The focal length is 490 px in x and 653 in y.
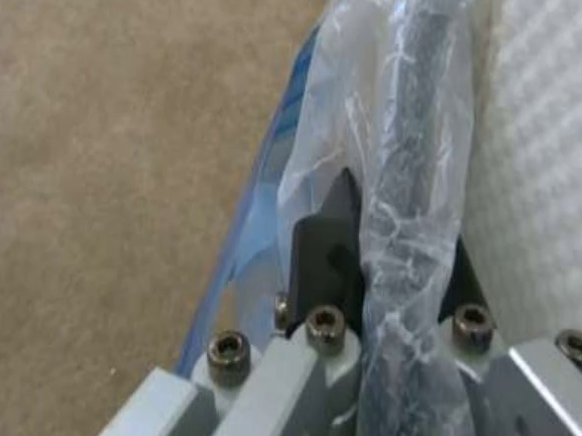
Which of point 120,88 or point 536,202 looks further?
point 120,88

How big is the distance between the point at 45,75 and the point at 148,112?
12.2cm

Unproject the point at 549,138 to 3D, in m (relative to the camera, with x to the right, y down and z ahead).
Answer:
(0.071, -0.016, 0.129)

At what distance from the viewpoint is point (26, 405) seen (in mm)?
380

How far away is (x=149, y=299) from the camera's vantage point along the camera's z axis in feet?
1.421

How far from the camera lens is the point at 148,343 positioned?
0.413 meters

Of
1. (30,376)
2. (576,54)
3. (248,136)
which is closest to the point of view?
(576,54)

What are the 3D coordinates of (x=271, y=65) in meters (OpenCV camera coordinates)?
(-0.024, -0.142, 0.609)

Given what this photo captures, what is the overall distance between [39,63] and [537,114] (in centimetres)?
57.1

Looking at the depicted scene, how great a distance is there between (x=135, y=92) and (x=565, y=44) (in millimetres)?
508

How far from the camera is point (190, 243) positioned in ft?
1.525

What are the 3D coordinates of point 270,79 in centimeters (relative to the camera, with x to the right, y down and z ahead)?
(-2.4, -12.6, 59.5)

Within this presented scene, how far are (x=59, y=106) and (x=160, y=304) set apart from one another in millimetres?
226

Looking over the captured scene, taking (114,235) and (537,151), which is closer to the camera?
(537,151)

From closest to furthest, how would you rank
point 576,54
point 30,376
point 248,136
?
point 576,54
point 30,376
point 248,136

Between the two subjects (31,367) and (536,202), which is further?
(31,367)

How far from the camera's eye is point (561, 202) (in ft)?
0.416

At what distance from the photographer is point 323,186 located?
139 mm

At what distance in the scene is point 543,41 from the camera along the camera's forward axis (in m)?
0.128

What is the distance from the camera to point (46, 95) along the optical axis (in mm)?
543

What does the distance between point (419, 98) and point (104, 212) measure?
416mm

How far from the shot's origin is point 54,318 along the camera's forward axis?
1.366ft

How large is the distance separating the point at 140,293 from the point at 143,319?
0.065 feet
